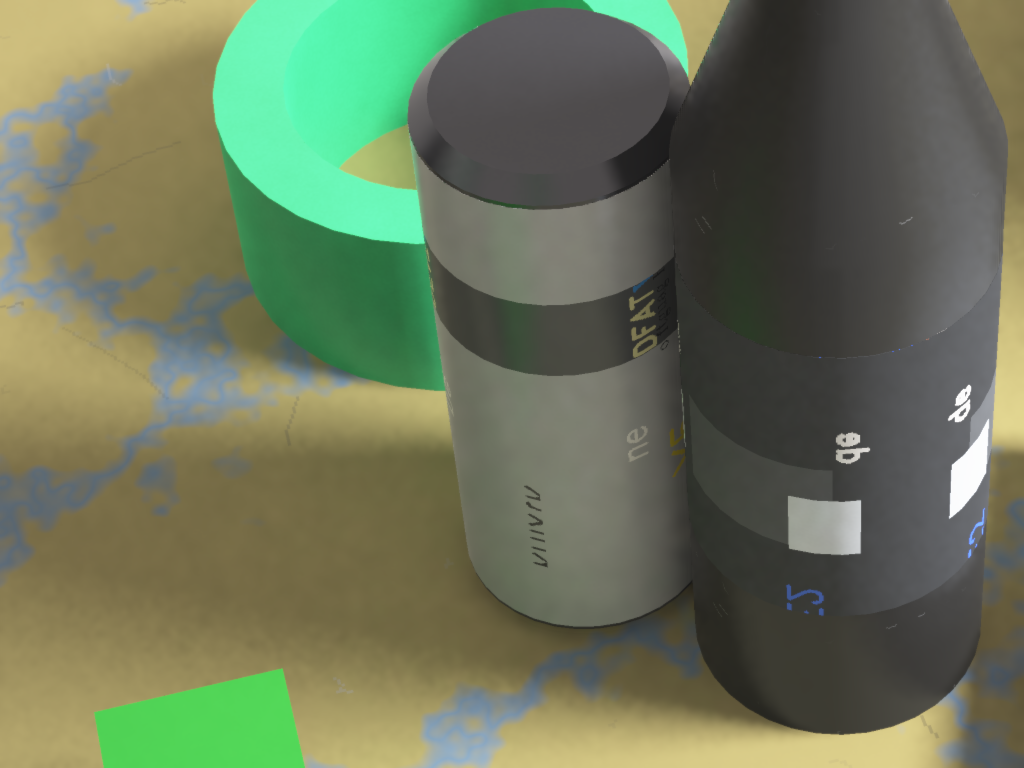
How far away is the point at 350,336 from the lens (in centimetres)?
70.0

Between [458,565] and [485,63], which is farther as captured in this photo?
[458,565]

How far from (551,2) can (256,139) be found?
82 millimetres

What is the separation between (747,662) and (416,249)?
0.386 ft

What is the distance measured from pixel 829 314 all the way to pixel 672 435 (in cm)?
8.4

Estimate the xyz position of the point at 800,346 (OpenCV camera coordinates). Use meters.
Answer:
(0.051, -0.007, 0.548)

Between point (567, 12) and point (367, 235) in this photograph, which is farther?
point (367, 235)

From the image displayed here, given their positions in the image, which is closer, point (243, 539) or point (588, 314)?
point (588, 314)

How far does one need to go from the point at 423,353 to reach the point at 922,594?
0.471 ft

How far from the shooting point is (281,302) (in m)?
0.712

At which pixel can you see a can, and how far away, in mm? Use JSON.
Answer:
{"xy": [559, 308], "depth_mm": 579}

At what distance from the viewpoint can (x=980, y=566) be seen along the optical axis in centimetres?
62.4

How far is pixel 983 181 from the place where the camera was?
1.761 ft

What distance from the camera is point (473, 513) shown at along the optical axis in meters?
0.644

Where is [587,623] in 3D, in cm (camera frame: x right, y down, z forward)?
(1.6, 5.0, 65.1)

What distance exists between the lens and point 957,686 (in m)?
0.640

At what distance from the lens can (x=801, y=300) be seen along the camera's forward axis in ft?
1.770

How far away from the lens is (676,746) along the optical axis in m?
0.636
